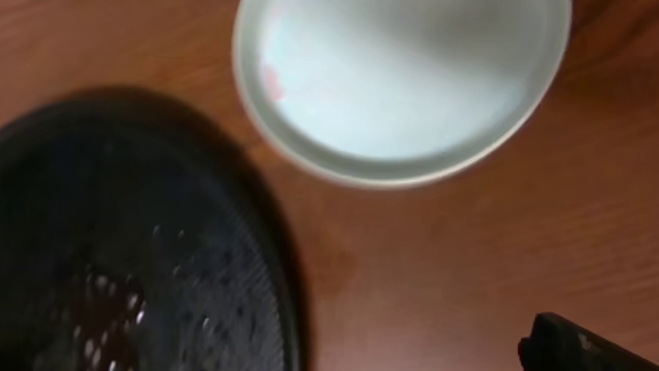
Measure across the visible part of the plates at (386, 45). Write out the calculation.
True span ≈ 18.6 cm
Edges: (233, 45), (566, 45)
Span in pixels = 566 - 233 = 333 px
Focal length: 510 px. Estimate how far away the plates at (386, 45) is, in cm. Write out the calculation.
Distance = focal length · true span / span in pixels = 510 · 18.6 / 333 = 28.5 cm
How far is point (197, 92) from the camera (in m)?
0.363
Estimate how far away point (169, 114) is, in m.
0.370
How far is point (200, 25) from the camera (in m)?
0.369
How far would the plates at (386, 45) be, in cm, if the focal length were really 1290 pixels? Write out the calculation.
Distance = focal length · true span / span in pixels = 1290 · 18.6 / 333 = 72.1 cm
